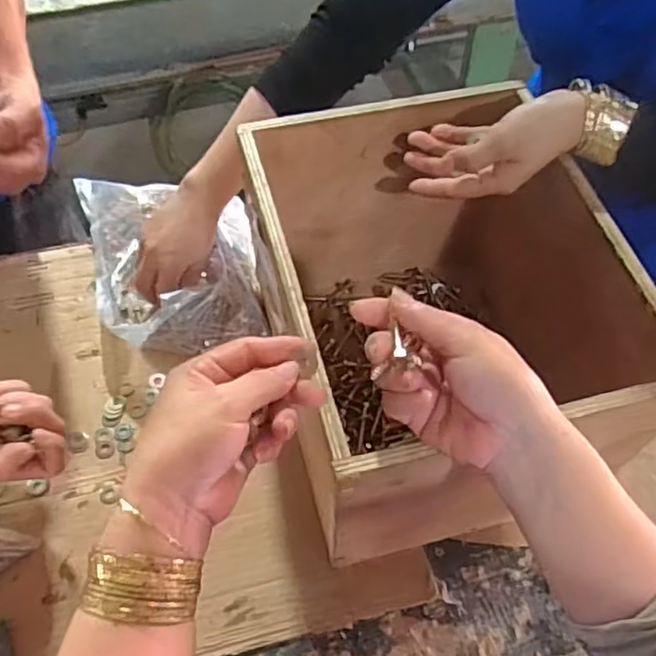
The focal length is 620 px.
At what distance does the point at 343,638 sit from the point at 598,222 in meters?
0.41

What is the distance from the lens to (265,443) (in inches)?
13.07

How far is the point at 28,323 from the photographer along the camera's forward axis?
72.1 cm

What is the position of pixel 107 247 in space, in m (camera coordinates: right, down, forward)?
(-0.259, -0.092, 0.749)

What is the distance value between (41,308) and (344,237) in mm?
361

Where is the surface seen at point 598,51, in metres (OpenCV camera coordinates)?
(0.229, -0.231, 0.536)

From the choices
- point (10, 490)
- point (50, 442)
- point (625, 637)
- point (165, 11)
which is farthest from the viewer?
point (165, 11)

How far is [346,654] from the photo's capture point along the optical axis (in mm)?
518

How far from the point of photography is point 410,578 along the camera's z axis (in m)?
0.55

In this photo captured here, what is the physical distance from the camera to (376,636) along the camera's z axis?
52.6 centimetres

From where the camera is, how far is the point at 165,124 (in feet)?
6.58

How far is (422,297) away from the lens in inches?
28.00

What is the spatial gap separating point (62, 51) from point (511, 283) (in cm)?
123.8

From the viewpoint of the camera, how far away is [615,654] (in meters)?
0.30

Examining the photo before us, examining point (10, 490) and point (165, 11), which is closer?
point (10, 490)

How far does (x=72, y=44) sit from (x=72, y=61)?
0.120 ft

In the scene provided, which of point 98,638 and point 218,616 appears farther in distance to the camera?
point 218,616

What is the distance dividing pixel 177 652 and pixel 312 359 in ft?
0.55

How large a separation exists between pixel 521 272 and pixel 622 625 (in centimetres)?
39.5

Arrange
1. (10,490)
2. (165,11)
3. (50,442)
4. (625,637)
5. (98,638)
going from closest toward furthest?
(98,638)
(625,637)
(50,442)
(10,490)
(165,11)

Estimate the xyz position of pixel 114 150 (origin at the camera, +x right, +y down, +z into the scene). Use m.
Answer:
(-0.771, -0.633, 2.333)

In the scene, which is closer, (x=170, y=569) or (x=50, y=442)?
(x=170, y=569)

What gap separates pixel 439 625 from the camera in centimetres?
53.1
